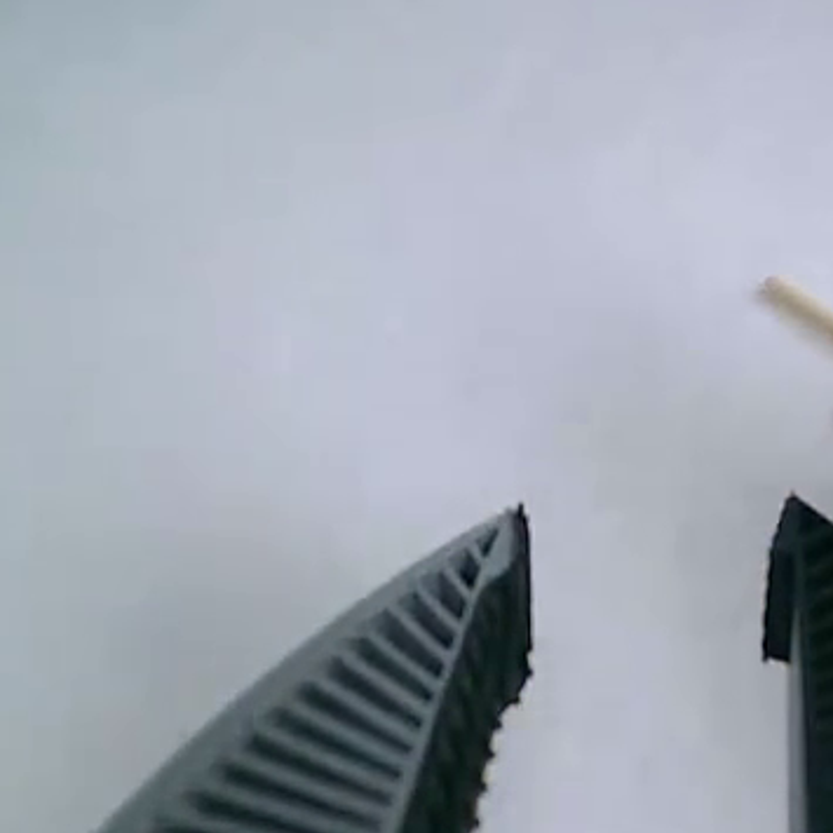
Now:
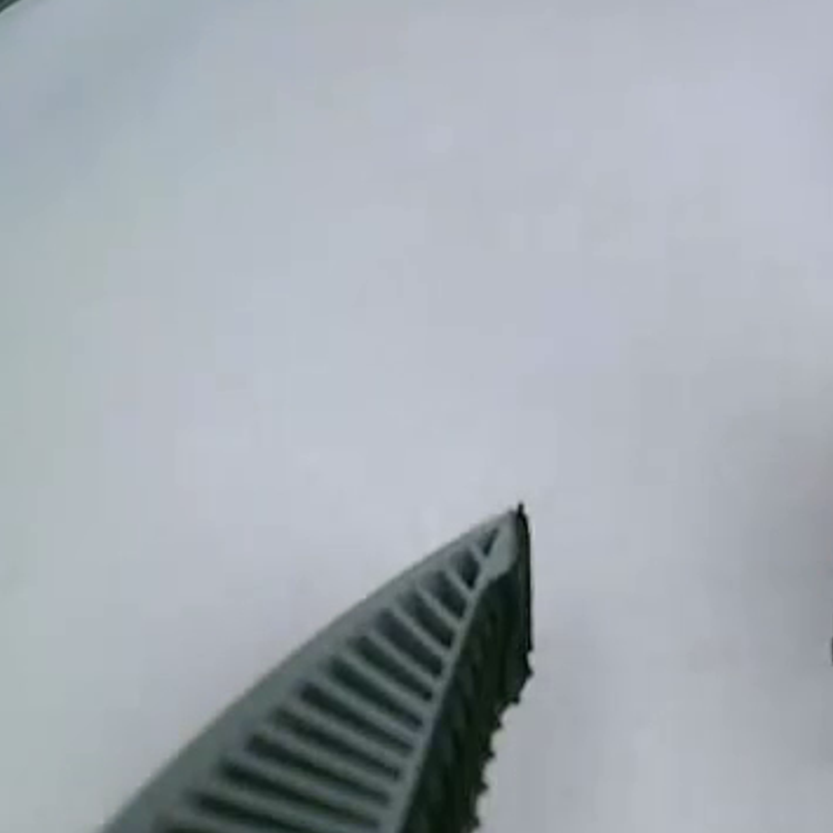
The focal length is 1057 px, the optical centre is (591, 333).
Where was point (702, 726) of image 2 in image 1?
[704, 672]
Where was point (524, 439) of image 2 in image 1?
[558, 376]
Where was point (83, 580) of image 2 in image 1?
[110, 448]
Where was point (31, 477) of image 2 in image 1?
[64, 340]
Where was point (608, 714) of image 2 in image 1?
[615, 649]
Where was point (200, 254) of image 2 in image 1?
[250, 145]
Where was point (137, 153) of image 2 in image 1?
[193, 33]
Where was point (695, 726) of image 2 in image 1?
[697, 671]
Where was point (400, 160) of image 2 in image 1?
[460, 81]
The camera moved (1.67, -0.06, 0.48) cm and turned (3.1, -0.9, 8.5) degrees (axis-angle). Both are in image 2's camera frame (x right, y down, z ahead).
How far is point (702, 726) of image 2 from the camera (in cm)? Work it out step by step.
In image 1: (704, 672)
Lens distortion: small
With the camera's turn undone = (704, 672) rotated by (-3.1, 0.9, -8.5) degrees = (777, 715)
Disparity in x = 777 − 702 = 75 px
Pixels from centre = 777 − 591 = 186 px
Depth = (focal length × move right − pixels from centre × move ahead) ÷ disparity = (1057 × 1.67 − 186 × 0.48) ÷ 75 = (1765.19 − 89.28) ÷ 75 = 1675.91 ÷ 75 = 22.3 cm
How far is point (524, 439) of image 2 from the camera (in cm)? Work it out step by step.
In image 1: (558, 376)
Lens distortion: small
With the camera's turn undone = (558, 376) rotated by (-3.1, 0.9, -8.5) degrees = (585, 436)
Disparity in x = 585 − 524 = 61 px
Pixels from centre = 585 − 591 = -6 px
Depth = (focal length × move right − pixels from centre × move ahead) ÷ disparity = (1057 × 1.67 − (-6) × 0.48) ÷ 61 = (1765.19 − (-2.88)) ÷ 61 = 1768.07 ÷ 61 = 29.0 cm
